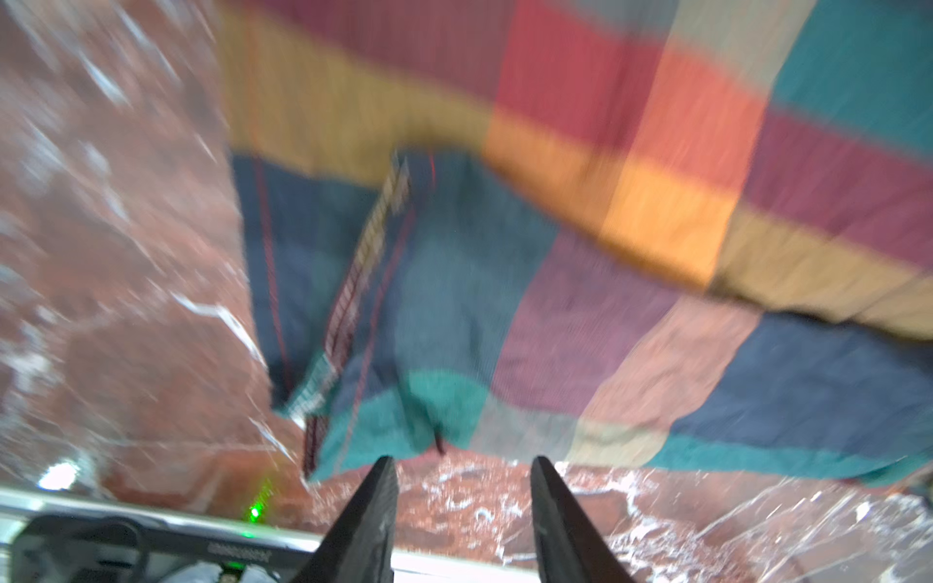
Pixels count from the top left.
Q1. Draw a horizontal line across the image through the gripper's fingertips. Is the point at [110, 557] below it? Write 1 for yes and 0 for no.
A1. 1

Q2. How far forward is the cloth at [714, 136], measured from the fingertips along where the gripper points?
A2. 7.5cm

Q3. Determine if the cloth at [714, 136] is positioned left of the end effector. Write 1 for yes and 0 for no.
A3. 0

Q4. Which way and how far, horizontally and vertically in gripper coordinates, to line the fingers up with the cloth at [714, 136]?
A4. right by 9.8cm / up by 8.1cm

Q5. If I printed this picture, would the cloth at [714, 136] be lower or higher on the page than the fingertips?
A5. higher

